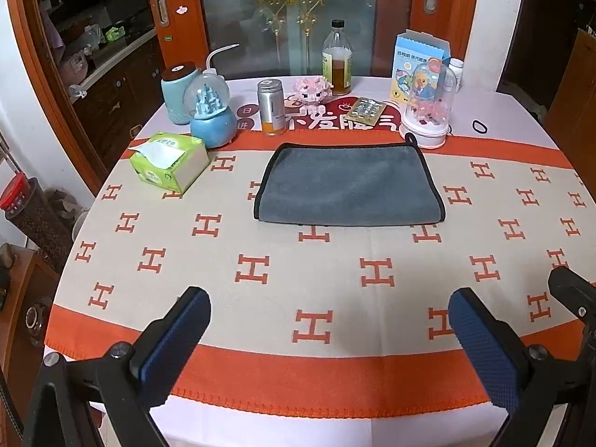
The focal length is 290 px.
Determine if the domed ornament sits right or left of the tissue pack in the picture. right
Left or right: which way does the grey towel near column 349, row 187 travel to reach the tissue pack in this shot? left
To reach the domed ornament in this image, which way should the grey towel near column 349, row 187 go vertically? up
